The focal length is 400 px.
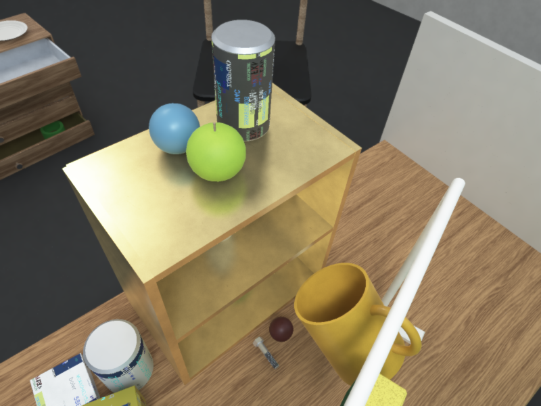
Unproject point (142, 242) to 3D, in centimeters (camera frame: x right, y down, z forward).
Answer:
(-12.4, 3.8, 38.5)

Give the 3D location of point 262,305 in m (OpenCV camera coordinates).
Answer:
(-0.015, 0.177, 0.685)

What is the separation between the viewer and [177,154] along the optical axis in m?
0.465

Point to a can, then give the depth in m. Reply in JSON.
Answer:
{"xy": [243, 76], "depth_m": 0.411}

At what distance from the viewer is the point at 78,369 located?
587mm

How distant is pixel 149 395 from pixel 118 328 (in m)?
0.129

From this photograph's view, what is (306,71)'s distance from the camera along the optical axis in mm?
1566

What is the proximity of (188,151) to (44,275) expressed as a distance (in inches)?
51.87

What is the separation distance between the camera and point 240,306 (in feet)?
2.238

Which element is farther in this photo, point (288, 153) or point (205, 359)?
point (205, 359)

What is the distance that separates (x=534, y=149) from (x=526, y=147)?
0.046 feet

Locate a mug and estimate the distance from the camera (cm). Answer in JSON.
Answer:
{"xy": [354, 327], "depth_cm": 37.9}

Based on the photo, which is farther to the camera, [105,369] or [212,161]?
[105,369]

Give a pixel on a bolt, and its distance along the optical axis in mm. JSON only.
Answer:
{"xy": [265, 352], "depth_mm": 633}

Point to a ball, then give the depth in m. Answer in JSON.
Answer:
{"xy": [172, 127], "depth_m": 0.423}

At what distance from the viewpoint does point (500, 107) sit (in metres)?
0.730

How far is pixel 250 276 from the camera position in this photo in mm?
544

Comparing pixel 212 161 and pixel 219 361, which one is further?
pixel 219 361

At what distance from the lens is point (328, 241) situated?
63.5 cm

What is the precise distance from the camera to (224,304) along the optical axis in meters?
0.516

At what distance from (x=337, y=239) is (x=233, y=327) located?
0.273 metres
